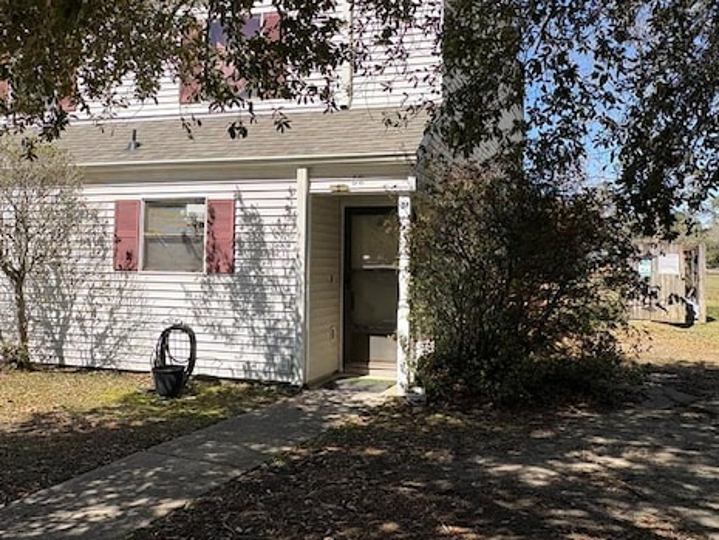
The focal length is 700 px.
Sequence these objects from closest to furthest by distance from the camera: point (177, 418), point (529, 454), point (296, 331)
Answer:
point (529, 454)
point (177, 418)
point (296, 331)

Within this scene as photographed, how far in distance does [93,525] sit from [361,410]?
4.04 meters

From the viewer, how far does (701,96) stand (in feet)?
20.9

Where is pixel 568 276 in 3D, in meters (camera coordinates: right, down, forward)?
(2.32, 0.06, 7.98)

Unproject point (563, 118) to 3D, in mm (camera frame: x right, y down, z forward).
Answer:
(1885, -1406, 6540)

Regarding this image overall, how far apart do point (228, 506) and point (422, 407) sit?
3723 millimetres

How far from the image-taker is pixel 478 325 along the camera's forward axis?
8.31m

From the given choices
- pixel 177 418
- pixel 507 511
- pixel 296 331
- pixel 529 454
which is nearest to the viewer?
pixel 507 511

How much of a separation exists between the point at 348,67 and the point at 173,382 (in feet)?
17.5

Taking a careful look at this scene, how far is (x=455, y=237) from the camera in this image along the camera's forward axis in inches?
324

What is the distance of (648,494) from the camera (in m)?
5.22

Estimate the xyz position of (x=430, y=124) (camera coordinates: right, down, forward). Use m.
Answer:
(0.77, -1.59, 7.63)

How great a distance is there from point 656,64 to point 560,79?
0.97 m

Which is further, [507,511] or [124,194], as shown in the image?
[124,194]

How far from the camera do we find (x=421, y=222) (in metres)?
8.34

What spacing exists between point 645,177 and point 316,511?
4001 millimetres

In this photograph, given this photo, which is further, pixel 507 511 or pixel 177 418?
pixel 177 418

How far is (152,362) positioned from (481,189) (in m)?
4.89

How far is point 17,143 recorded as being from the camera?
34.9 ft

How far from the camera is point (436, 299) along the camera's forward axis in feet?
27.7

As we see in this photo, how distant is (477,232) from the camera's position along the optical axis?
8.15 metres

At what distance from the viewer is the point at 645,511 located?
486 centimetres

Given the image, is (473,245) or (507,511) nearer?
(507,511)
